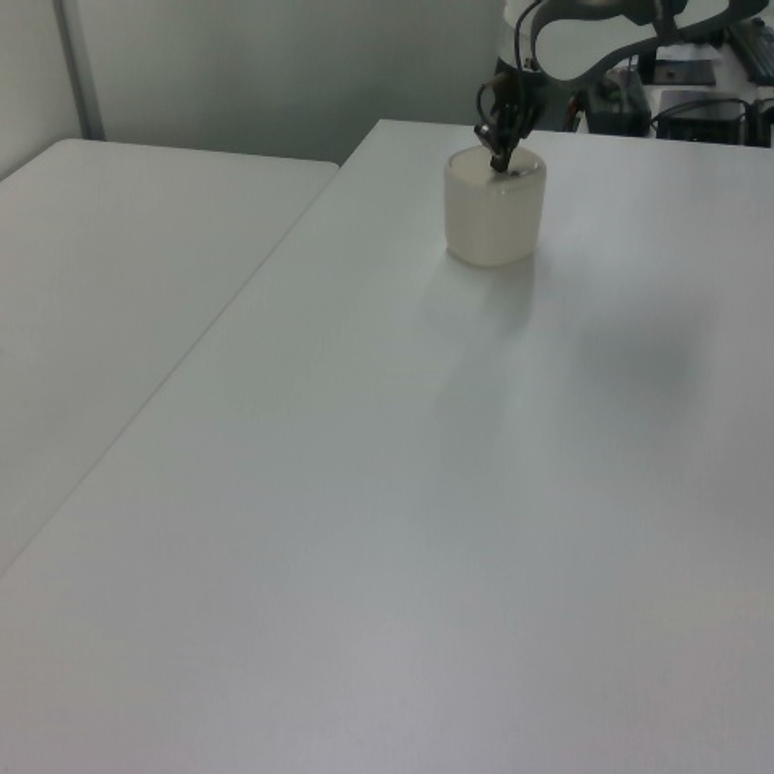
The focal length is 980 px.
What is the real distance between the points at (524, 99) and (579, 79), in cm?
17.7
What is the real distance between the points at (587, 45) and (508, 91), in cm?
21.2
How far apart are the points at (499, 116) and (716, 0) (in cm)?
36.1
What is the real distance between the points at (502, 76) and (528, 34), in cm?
7.5
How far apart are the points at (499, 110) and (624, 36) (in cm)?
27.3
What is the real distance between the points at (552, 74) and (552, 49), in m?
0.032
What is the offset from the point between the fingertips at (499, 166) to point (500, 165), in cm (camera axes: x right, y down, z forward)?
-0.1, 0.1, -1.6
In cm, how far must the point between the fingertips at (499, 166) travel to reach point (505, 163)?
1.9
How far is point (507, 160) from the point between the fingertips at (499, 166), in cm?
2.2
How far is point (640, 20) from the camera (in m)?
1.004
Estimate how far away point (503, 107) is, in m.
1.270
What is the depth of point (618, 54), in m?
1.039
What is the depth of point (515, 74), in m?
1.230
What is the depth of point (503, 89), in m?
1.254
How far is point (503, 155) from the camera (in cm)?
135.7
